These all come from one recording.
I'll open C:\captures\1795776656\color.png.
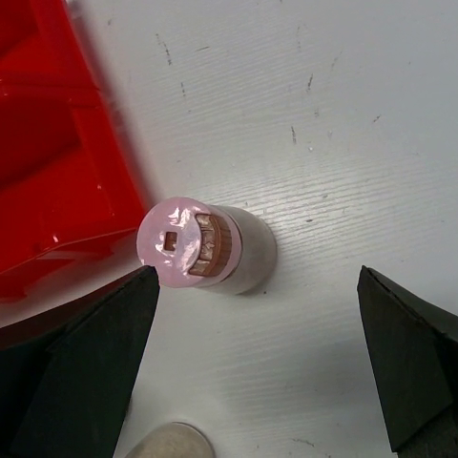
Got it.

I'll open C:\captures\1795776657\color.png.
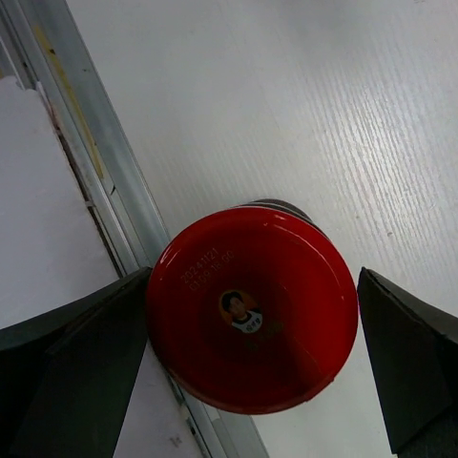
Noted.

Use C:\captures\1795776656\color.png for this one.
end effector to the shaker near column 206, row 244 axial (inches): 1.2
